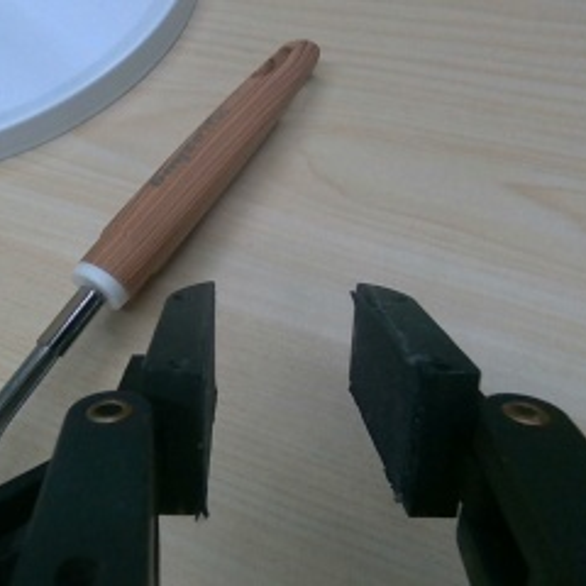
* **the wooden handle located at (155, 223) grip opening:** 1.8 centimetres
